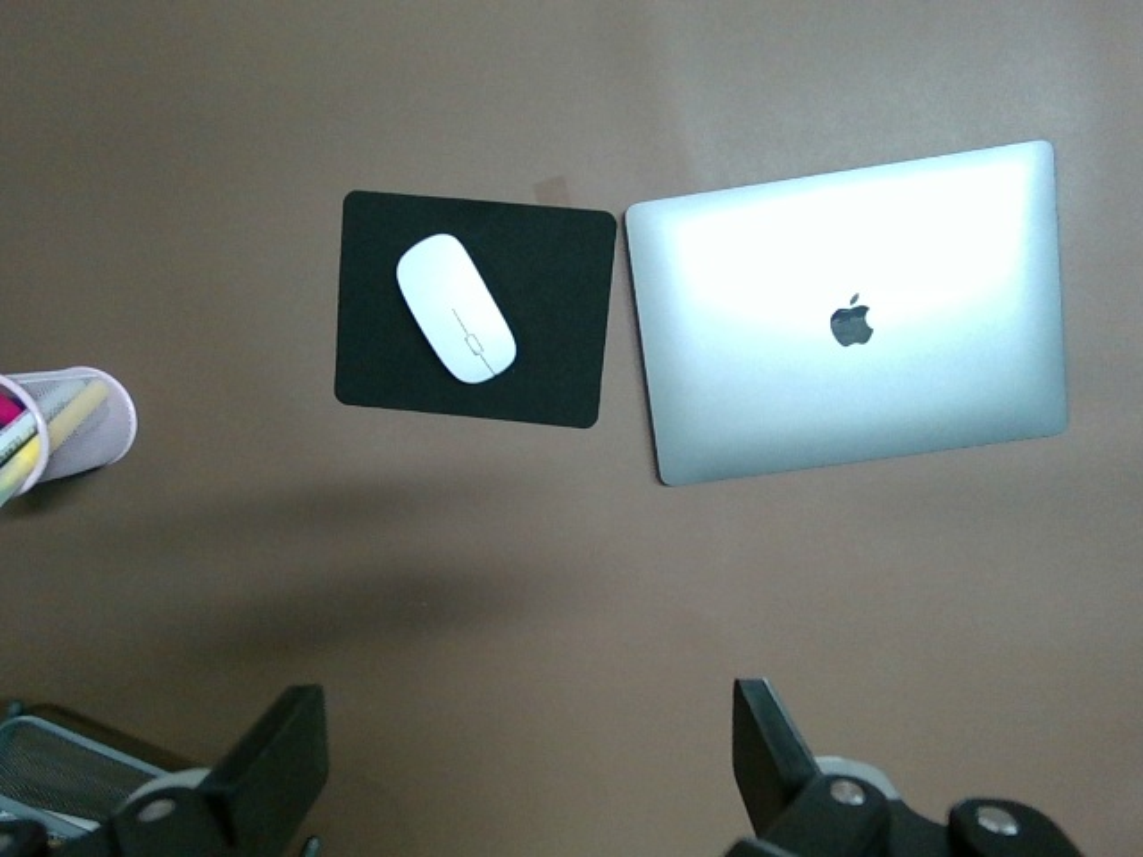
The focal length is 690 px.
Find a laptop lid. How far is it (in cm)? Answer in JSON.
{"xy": [859, 313], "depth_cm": 50.3}
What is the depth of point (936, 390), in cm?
50.9
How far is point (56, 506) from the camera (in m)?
0.568
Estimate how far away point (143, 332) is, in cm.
54.2
